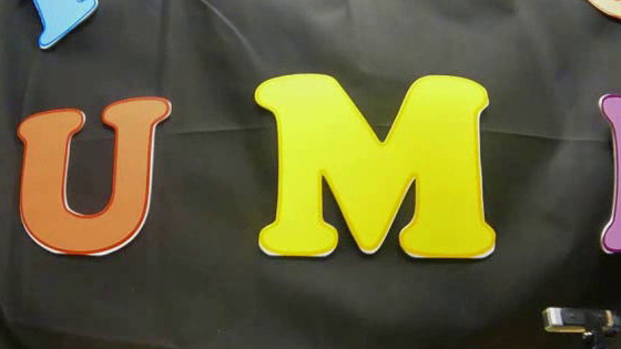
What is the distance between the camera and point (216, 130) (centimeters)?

In camera coordinates, point (216, 130) has a depth of 47.8 cm.

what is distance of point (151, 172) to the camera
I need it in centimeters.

Relative to the camera, point (151, 172) sits at a depth of 46.4 cm.

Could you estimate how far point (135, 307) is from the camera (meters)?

Point (135, 307) has a depth from the camera of 0.438 m.

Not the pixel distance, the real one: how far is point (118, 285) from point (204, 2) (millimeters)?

In the real scene, point (118, 285) and point (204, 2) are separated by 529 mm, point to point.

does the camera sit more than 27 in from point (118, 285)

no

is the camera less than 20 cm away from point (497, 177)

no

